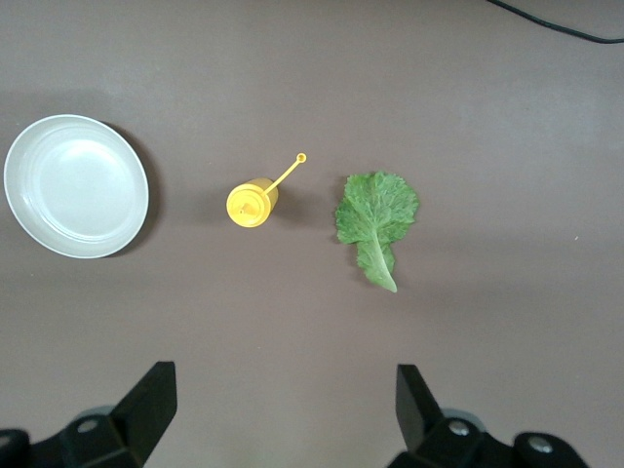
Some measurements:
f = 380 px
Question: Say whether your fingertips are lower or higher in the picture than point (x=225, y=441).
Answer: higher

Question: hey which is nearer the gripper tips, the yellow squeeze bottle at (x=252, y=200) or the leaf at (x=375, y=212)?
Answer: yellow squeeze bottle

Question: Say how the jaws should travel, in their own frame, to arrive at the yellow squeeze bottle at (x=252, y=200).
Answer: left 5.2 cm; up 6.9 cm; forward 24.2 cm

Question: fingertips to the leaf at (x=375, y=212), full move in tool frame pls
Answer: right 10.1 cm; up 5.0 cm; forward 37.6 cm

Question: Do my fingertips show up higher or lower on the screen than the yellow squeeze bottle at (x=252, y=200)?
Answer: lower

